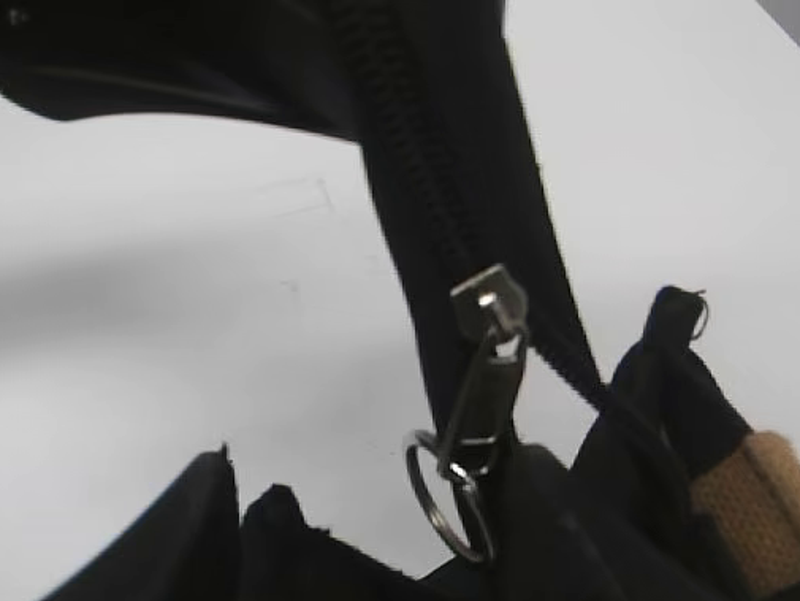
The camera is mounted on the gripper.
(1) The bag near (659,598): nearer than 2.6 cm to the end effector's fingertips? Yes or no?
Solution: no
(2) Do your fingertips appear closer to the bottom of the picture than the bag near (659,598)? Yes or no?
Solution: no
